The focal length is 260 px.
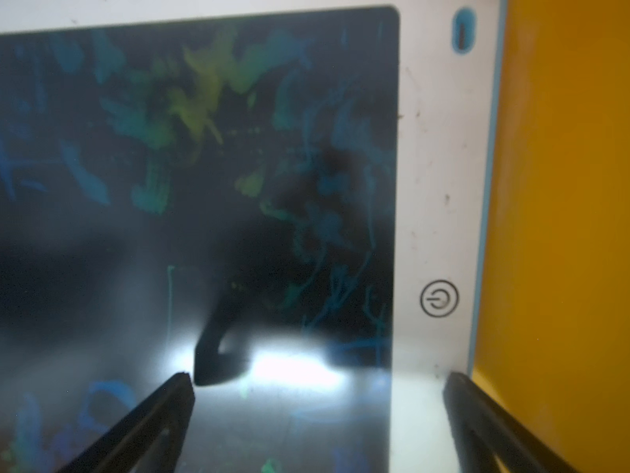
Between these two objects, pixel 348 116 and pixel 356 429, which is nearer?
pixel 348 116

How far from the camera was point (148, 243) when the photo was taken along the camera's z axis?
0.306 ft

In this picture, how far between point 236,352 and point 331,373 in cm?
3.6

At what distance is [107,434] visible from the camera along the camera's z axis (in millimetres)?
63

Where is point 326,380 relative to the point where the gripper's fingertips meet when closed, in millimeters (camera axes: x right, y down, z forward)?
(1, 0, 5)

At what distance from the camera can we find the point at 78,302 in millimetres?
100

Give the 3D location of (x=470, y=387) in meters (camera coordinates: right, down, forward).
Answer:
(0.051, 0.046, 0.085)

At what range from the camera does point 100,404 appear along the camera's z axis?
108 mm

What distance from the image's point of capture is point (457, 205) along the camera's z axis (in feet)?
0.28

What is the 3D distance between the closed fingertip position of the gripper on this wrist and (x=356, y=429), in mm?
25

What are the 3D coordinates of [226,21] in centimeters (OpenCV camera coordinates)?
(-2.5, -5.7, 7.6)

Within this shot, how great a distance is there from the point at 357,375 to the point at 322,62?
0.10m

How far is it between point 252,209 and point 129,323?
0.06 metres

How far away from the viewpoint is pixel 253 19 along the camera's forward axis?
0.249ft

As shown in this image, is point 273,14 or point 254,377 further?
point 254,377

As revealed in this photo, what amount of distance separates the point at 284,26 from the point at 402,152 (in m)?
0.05

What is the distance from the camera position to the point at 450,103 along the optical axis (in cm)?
7.9

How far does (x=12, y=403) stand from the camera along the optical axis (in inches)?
4.37

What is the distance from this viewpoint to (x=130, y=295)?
98 mm

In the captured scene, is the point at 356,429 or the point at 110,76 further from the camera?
the point at 356,429

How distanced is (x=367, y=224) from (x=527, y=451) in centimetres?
6.7

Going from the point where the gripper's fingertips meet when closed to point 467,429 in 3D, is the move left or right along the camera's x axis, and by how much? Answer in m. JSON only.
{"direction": "right", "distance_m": 0.047}

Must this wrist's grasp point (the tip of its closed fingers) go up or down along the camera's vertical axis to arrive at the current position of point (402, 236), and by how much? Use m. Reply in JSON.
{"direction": "up", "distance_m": 0.051}

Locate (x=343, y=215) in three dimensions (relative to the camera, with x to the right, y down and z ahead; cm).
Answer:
(0.9, -0.7, 8.8)

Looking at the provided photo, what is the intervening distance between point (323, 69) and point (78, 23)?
7.2 centimetres
